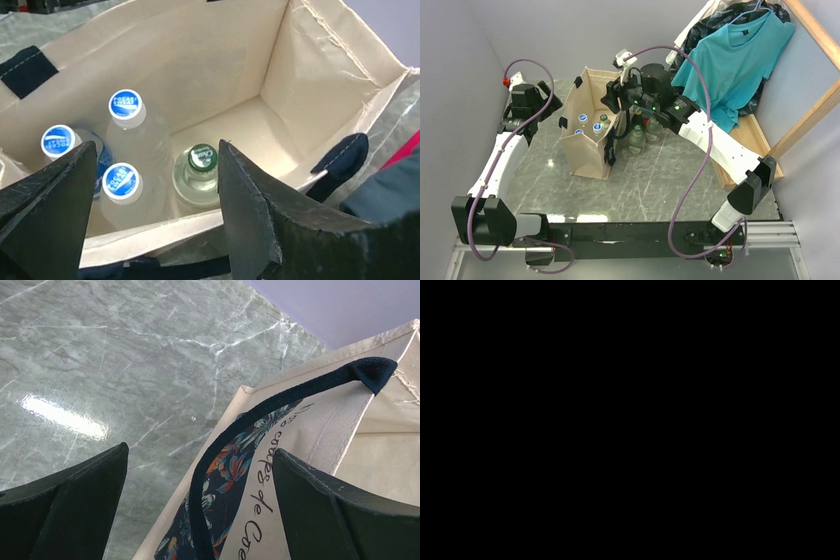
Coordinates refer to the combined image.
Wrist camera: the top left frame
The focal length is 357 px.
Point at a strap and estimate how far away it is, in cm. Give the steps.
Pixel: (337, 156)
Edges: (326, 154), (349, 177)
Span in pixels = sqrt((349 - 326)**2 + (177 - 154)**2) = 33 px
Physical span ~ 2.1 cm
Depth = focal length * physical span / span in pixels = 357 * 2.1 / 33 = 22.7 cm
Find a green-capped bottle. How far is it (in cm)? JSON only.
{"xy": [202, 158], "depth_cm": 32.4}
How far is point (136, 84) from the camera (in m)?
0.371
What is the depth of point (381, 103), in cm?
24.5
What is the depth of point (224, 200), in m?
0.124
